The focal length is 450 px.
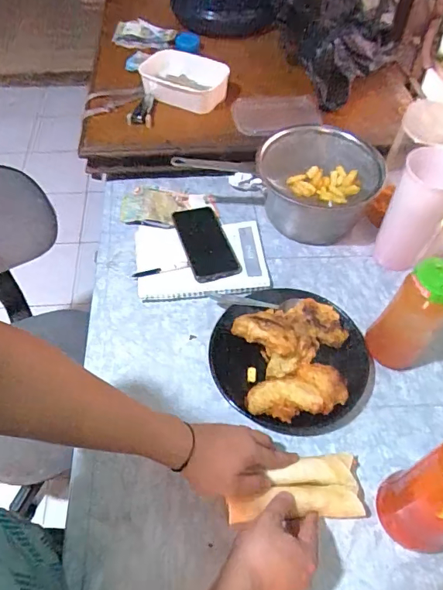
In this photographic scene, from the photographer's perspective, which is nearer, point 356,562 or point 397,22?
point 356,562

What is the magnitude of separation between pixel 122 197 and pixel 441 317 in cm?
56.8

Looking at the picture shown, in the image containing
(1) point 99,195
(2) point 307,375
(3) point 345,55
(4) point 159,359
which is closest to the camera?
(2) point 307,375

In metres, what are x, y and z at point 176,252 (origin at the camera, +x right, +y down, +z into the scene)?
(-0.076, -0.072, 0.746)

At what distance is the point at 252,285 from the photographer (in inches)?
27.89

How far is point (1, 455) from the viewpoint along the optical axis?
97.5 centimetres

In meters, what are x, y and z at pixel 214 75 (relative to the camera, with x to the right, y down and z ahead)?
(-0.014, -0.424, 0.860)

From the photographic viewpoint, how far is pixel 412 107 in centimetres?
66.6

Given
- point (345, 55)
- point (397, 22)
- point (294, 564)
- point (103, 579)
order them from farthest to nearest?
point (397, 22), point (345, 55), point (103, 579), point (294, 564)

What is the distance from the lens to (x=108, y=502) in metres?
0.539

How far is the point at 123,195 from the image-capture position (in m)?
0.819

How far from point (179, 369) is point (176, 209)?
12.07 inches

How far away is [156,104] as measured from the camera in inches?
34.82

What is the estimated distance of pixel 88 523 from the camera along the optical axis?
1.719 ft

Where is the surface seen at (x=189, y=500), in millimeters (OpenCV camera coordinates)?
(-39, 250, 542)

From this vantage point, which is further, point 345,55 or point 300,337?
point 345,55

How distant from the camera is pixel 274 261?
753mm

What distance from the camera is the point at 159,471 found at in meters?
0.560

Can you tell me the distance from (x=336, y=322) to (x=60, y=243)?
54.87 inches

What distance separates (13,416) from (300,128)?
0.630 m

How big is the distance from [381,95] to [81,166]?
4.934 feet

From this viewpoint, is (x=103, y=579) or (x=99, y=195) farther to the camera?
(x=99, y=195)

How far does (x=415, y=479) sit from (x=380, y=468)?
4.08 inches
